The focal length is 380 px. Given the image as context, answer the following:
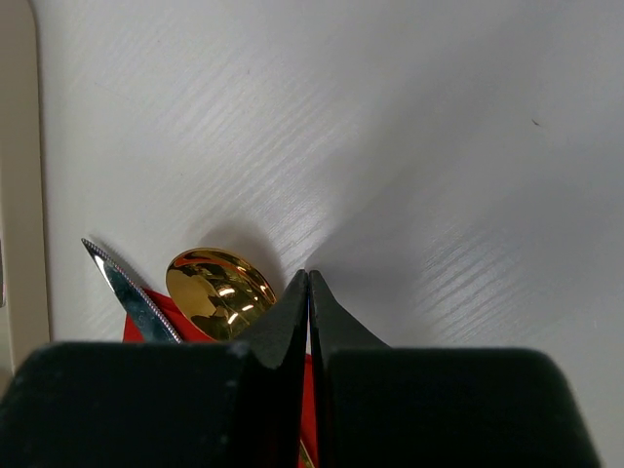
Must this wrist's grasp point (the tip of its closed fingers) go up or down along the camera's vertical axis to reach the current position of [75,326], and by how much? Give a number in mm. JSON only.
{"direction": "down", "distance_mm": 26}

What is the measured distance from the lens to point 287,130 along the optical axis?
5.40 inches

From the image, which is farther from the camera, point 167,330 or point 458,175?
point 167,330

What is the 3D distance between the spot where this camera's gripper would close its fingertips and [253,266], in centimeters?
2.2

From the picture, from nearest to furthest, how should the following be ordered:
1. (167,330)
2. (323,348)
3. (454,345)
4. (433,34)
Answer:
(323,348), (433,34), (454,345), (167,330)

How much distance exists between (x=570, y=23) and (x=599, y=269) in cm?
7.8

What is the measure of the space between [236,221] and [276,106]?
0.05 metres

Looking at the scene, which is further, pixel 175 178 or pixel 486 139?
pixel 175 178

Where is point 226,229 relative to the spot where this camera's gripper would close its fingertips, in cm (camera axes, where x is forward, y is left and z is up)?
(0.2, 3.2, 2.0)

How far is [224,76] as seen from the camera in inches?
5.39

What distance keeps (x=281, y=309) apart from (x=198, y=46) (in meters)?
0.10

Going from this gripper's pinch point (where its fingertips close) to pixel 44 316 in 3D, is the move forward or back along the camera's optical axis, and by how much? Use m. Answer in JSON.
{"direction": "forward", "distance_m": 0.030}

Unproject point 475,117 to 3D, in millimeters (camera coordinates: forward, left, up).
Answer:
(123, -53, 38)

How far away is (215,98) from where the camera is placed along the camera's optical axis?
0.14m

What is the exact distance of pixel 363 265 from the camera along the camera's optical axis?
0.471ft

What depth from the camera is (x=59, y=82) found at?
151 millimetres

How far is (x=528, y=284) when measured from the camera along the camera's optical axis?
5.22 inches

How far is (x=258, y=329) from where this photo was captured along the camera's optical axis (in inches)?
3.54

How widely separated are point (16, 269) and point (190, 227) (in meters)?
0.08

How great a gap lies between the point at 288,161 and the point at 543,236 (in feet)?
0.30

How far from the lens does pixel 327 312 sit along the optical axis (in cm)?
10.2

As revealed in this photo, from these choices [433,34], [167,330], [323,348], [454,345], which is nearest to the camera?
[323,348]

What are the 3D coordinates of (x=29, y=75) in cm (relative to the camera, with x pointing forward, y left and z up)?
(14.8, 11.1, 6.2)

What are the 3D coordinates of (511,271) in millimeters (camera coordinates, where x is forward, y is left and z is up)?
(133, -69, -13)

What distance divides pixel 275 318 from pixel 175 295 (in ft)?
0.21

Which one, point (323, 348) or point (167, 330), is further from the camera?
point (167, 330)

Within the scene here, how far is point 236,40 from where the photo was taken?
13.3cm
